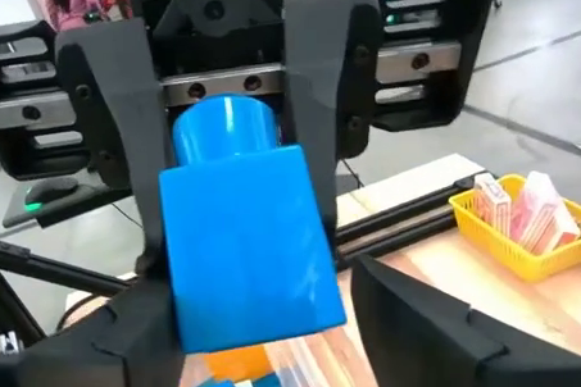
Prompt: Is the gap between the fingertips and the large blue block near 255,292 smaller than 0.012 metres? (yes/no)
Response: no

